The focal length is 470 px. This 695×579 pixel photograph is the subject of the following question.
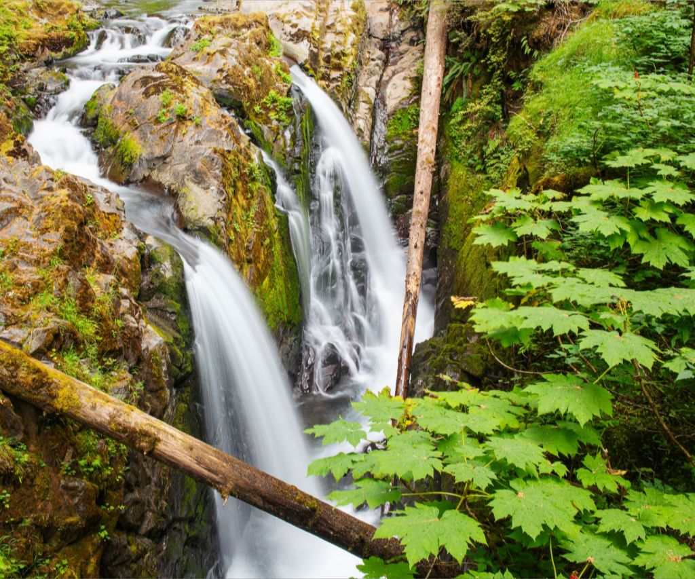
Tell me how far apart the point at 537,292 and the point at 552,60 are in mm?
5103

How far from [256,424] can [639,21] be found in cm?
576

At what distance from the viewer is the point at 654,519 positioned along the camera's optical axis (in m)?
1.91

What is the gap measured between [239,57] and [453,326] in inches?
231

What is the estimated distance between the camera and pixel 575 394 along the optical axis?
2.02m

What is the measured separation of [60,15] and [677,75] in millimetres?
10472

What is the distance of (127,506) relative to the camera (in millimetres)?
3264

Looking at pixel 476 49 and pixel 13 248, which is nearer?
pixel 13 248

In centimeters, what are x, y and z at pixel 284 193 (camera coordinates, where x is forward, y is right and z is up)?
(790, -106, 161)

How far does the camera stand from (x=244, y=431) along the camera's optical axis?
17.5ft

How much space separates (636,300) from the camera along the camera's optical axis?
205cm

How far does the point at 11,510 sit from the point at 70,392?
2.11 feet

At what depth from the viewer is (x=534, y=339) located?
3766 millimetres

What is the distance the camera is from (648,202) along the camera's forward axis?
2719 mm

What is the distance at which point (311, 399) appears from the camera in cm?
703

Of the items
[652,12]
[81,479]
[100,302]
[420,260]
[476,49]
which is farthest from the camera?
[476,49]

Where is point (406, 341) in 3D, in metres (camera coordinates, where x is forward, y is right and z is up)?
(6.08, 0.76, -0.67)

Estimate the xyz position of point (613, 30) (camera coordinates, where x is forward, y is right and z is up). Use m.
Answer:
(5.25, 2.97, 2.89)

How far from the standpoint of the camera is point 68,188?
3963mm

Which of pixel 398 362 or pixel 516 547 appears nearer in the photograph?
pixel 516 547

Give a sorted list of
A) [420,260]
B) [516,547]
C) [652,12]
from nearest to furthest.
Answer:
[516,547] → [652,12] → [420,260]

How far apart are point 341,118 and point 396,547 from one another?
918cm
